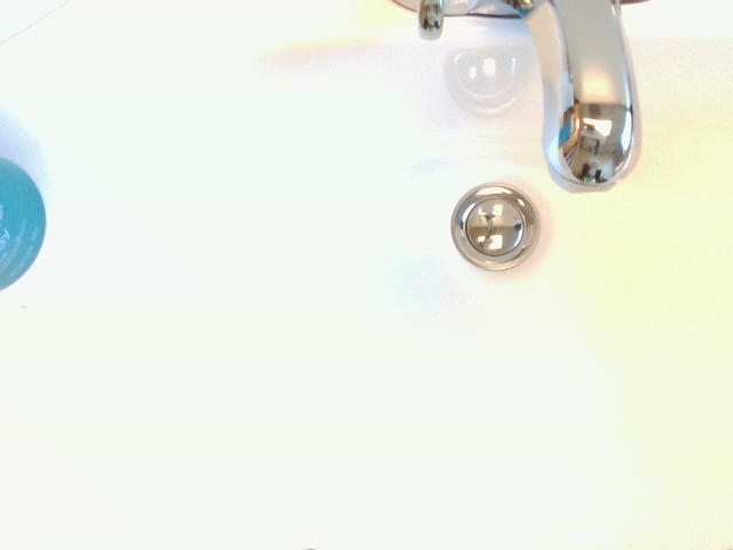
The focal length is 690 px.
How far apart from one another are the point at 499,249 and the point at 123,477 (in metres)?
0.28

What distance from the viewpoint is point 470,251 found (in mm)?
446

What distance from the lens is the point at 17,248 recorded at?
442mm

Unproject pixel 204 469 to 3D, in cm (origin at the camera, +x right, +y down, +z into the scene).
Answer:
(-10.4, 12.7, 44.3)

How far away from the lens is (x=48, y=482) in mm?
447

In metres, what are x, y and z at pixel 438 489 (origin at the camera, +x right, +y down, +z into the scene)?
(0.044, 0.139, 0.437)

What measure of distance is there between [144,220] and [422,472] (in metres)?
0.24

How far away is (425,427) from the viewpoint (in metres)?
0.44

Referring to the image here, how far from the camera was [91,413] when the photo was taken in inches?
17.67

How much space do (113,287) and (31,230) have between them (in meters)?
0.06

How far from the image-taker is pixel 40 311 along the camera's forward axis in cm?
45.5

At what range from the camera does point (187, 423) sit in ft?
1.46

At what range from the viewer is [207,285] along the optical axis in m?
0.45

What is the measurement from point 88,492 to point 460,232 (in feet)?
0.95

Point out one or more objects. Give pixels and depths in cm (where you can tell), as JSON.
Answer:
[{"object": "short spout", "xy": [590, 102]}, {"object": "drain", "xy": [496, 227], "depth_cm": 44.6}]
